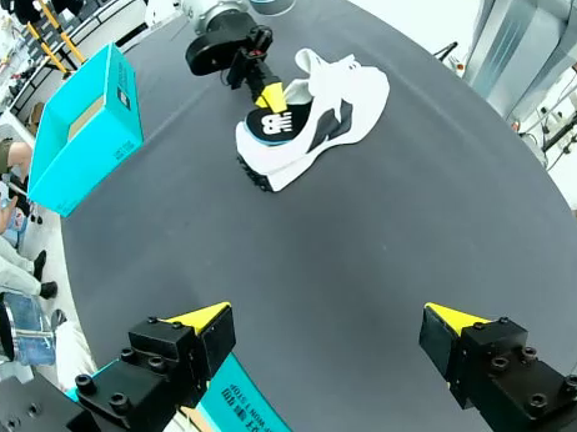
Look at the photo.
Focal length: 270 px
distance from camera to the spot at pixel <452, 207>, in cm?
35.2 centimeters.
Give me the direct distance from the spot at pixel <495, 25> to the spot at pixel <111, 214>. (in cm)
108.3 centimeters.
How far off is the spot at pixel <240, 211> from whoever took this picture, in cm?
41.0 centimeters.
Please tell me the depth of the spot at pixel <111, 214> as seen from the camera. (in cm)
46.0 centimeters.
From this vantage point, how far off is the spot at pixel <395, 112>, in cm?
42.0 centimeters.
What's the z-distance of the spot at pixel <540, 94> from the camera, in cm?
47.0 centimeters.
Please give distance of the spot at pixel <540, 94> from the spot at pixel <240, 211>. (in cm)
92.9 centimeters.
